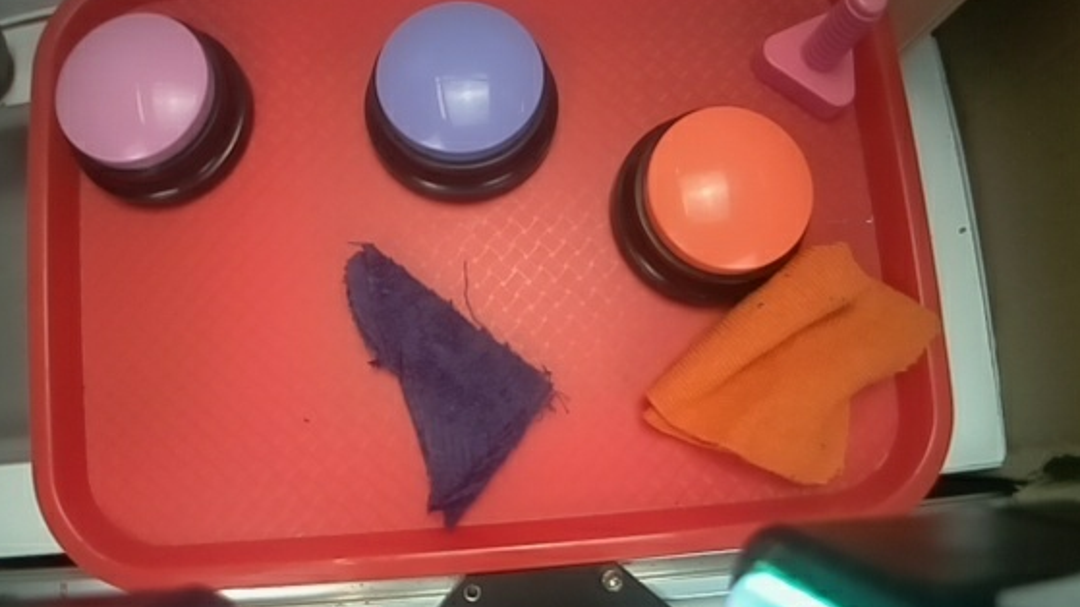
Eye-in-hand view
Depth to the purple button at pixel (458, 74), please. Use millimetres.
Approximately 266 millimetres.
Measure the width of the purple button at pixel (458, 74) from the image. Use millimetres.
Approximately 72 millimetres.
